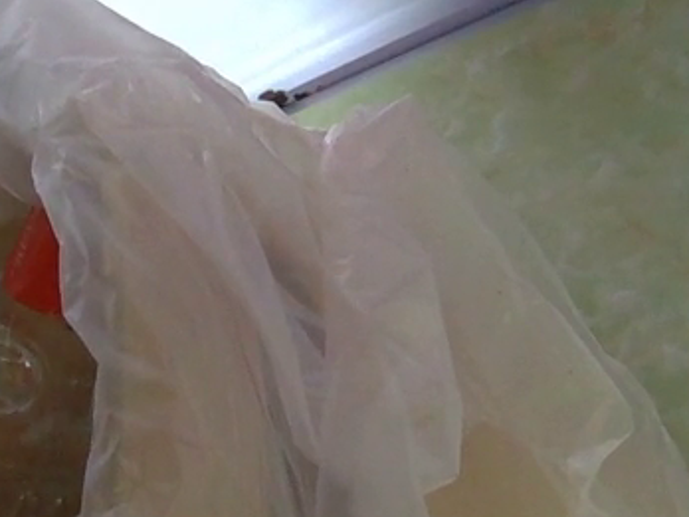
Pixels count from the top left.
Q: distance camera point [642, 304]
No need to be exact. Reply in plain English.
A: 339 millimetres or so.
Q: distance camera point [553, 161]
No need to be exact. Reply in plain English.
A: 392 millimetres or so.
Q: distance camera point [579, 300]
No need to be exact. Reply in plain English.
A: 358 millimetres or so.
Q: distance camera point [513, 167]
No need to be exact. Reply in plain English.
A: 407 millimetres or so.
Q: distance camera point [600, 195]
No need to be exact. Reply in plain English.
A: 369 millimetres or so.
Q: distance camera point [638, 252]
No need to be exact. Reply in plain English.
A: 348 millimetres or so.
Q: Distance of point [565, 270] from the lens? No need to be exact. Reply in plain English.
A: I'd say 368 millimetres.
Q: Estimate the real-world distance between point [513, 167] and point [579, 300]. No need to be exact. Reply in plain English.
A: Roughly 85 millimetres in a straight line.
